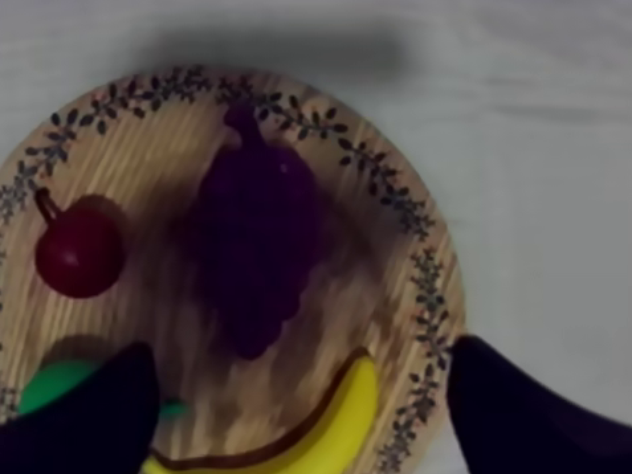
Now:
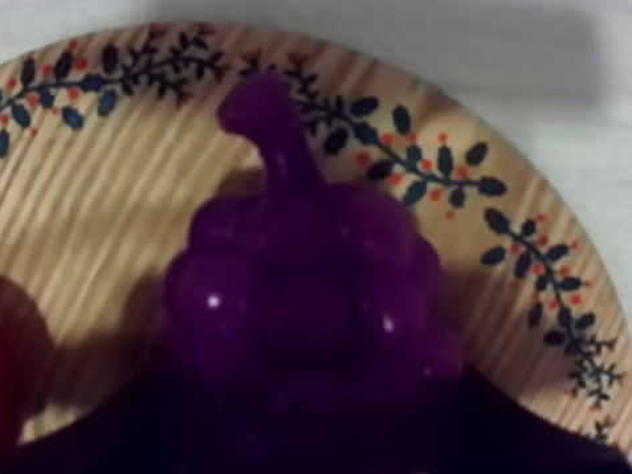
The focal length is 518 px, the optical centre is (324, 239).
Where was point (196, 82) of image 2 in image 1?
[198, 92]
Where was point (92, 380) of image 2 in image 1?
[152, 243]
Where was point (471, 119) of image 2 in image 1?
[326, 98]
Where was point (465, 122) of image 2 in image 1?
[324, 99]
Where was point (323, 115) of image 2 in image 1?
[257, 103]
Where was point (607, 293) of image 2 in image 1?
[414, 177]
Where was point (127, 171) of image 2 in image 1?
[168, 136]
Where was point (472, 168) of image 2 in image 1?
[329, 120]
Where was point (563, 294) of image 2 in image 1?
[387, 178]
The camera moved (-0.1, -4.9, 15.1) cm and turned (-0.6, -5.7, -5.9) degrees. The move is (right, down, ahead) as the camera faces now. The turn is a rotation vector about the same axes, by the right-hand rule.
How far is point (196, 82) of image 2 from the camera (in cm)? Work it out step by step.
Match in image 1: (198, 92)
Lens distortion: too large to triangulate
Depth ≈ 12.5 cm
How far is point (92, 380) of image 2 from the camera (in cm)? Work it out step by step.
Match in image 1: (152, 243)
Lens distortion: too large to triangulate
Depth ≈ 13.3 cm
